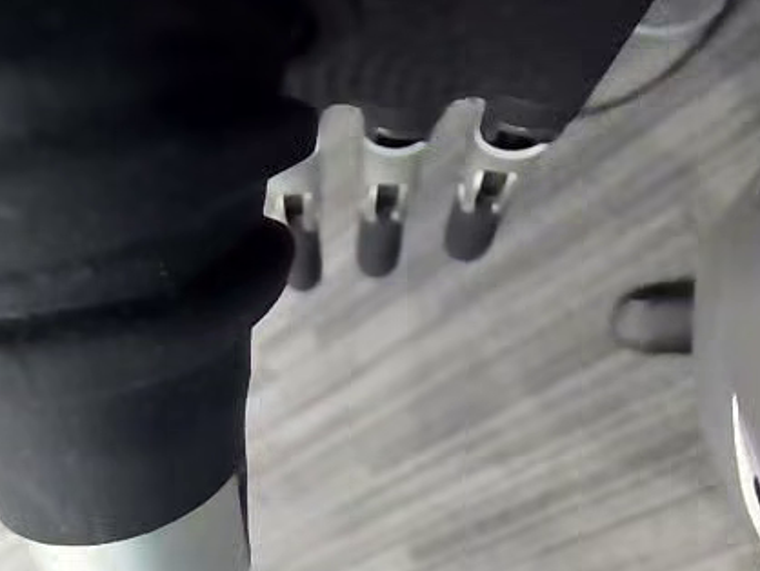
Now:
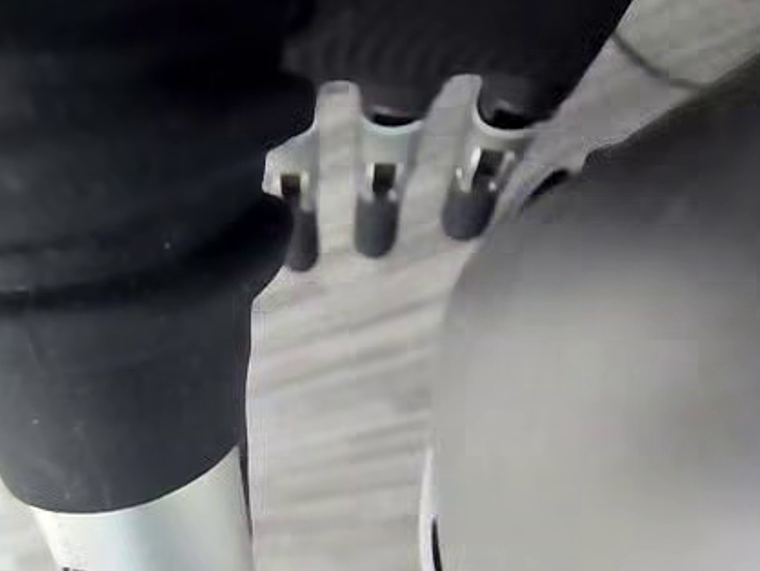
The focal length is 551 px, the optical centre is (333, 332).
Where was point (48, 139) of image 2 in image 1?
on the gripper
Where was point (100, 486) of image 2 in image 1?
on the gripper
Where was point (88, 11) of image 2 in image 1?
on the gripper
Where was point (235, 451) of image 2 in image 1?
on the gripper
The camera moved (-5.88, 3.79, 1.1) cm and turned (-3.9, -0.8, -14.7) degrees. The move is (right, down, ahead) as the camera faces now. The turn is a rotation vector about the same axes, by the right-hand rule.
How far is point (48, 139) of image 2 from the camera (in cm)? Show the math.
Match in image 1: it moves with the camera, so can't triangulate
Estimated depth ≈ 4.2 cm
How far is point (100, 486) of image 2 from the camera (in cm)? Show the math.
Match in image 1: it moves with the camera, so can't triangulate
Estimated depth ≈ 5.9 cm
